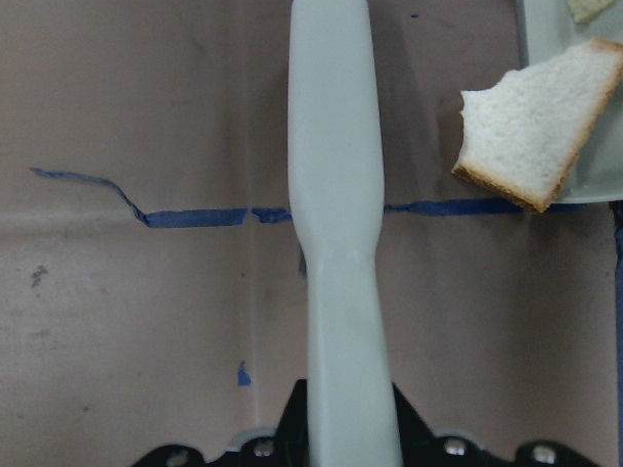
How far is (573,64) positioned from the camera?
0.893 feet

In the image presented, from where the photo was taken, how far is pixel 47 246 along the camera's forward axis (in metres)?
0.28

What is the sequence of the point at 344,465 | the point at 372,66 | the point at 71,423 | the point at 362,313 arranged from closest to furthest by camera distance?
the point at 344,465, the point at 362,313, the point at 372,66, the point at 71,423

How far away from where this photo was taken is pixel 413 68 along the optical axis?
0.941ft

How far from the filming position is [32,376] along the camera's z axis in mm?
274

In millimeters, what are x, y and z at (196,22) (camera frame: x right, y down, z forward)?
(-68, -125, 284)

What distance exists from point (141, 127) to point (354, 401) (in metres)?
0.22

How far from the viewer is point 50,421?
27.5 cm

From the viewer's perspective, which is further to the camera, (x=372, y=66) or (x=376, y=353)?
(x=372, y=66)

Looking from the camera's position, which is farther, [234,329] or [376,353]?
[234,329]

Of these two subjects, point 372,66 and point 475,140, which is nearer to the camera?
point 372,66

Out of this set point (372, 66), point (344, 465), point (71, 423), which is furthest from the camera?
point (71, 423)

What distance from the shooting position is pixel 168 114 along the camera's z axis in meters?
0.28

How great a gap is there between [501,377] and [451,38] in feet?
0.69

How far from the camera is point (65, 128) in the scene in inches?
10.93

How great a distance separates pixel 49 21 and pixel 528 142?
28.7 centimetres

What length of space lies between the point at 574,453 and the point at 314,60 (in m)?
0.13

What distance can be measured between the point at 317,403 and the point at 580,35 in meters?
0.28

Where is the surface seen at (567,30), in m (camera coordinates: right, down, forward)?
(0.154, -0.123, 0.285)

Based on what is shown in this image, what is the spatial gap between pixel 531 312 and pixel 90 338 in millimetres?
267

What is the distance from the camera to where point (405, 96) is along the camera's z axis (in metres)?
0.29

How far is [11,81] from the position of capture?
10.86 inches

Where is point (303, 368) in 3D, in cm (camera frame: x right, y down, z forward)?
(-0.5, 8.1, 28.4)
